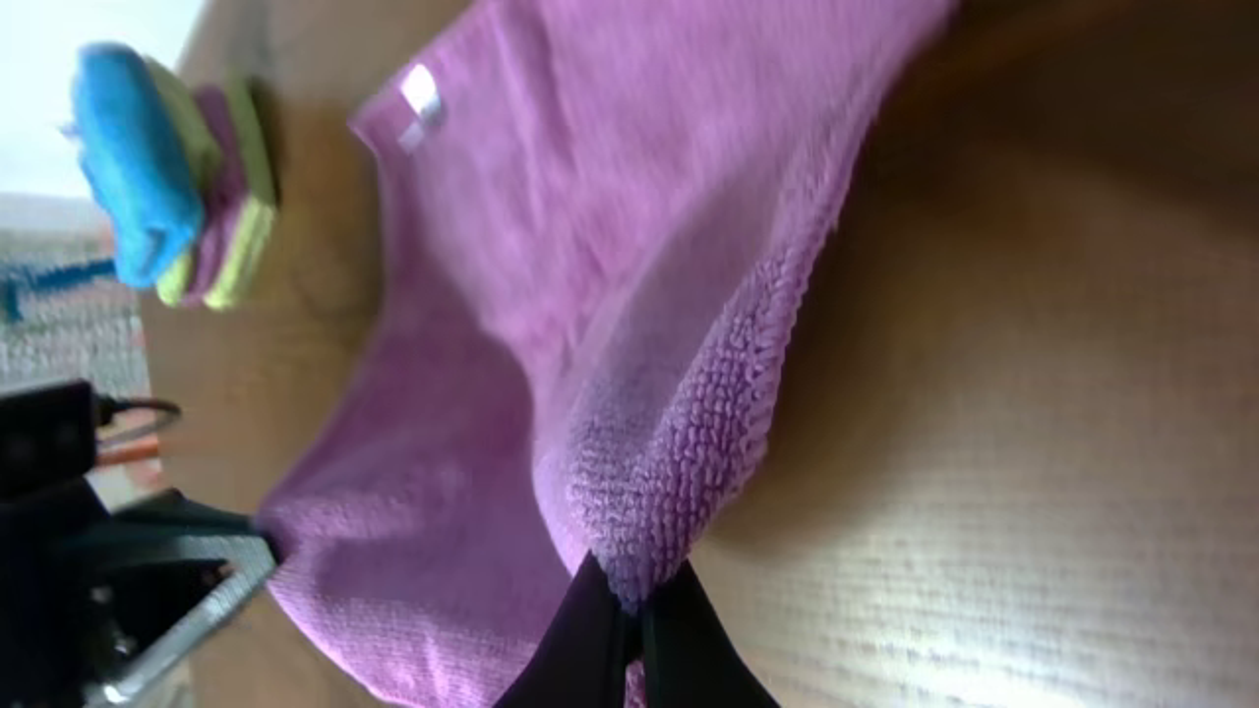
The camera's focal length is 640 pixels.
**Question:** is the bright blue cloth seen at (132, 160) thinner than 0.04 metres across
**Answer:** no

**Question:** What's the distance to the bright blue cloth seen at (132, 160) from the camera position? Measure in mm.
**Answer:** 413 millimetres

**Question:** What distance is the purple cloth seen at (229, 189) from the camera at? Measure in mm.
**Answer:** 466 millimetres

